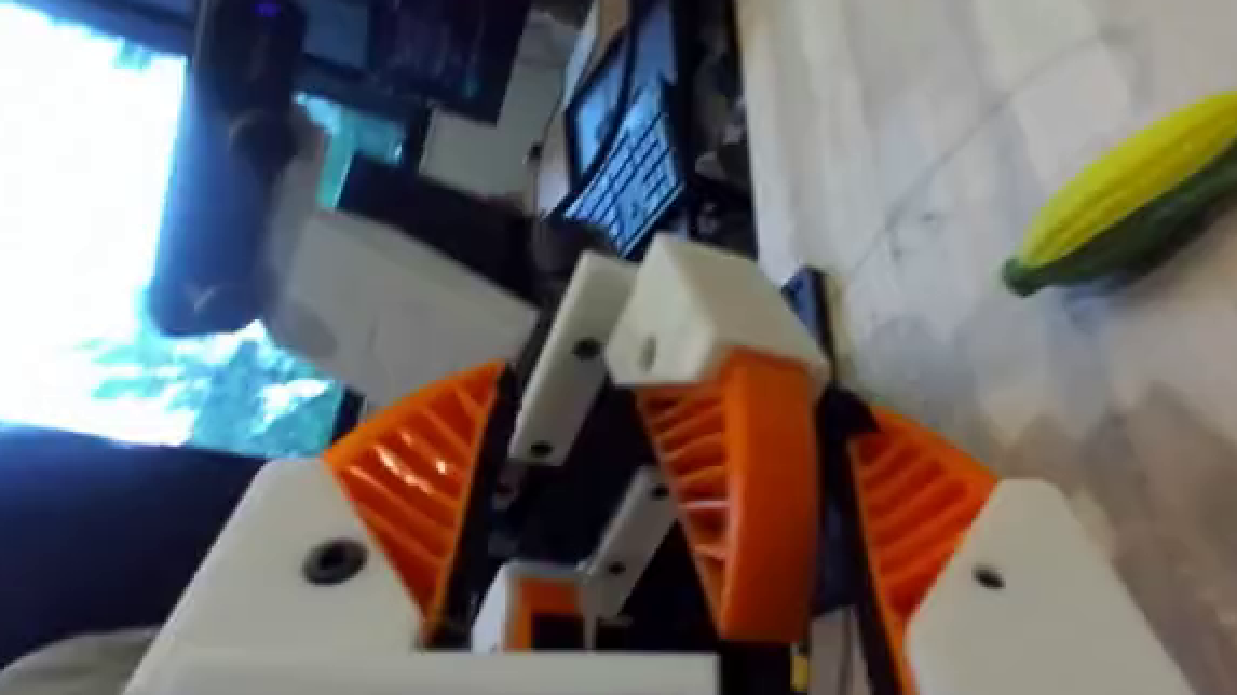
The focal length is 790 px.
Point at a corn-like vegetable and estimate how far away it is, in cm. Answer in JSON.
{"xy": [1140, 182], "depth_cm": 24.9}
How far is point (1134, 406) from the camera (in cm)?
26.3
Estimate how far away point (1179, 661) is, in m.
0.231
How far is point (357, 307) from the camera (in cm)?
26.0
